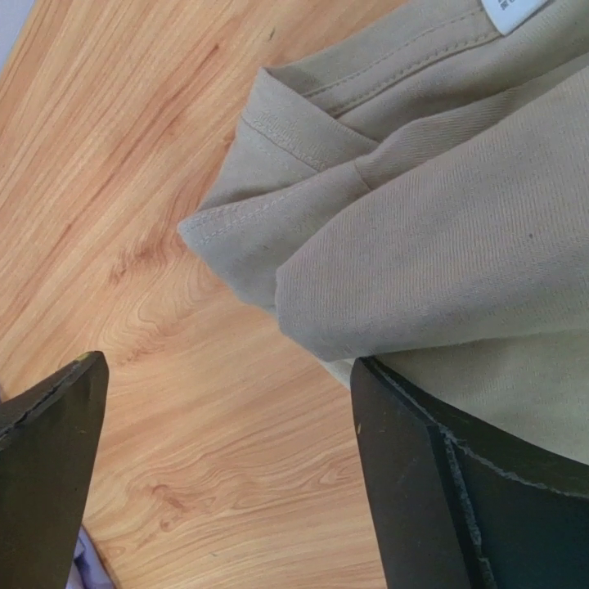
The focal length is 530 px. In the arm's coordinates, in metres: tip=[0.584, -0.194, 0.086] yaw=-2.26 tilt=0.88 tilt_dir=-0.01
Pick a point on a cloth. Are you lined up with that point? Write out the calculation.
Cloth: pixel (474, 211)
Spot straight below the gripper: (334, 319)
Error right in the image ≈ 0.055 m
Error up in the image ≈ 0.045 m
Image right, in the arm's axes = (cos(yaw), sin(yaw)) = (cos(-2.26), sin(-2.26)) = (-0.636, -0.772)
Image up, in the arm's axes = (-sin(yaw), cos(yaw)) = (0.772, -0.636)
Move = error right * image right + error up * image up = 0.055 * (-0.636, -0.772) + 0.045 * (0.772, -0.636) = (0.000, -0.071) m
New position = tip + move = (0.584, -0.194) + (0.000, -0.071) = (0.584, -0.265) m
Distance to move = sqrt(0.000^2 + (-0.071)^2) = 0.071 m
Lined up (within 0.02 m)? 0.071 >= 0.02, so no
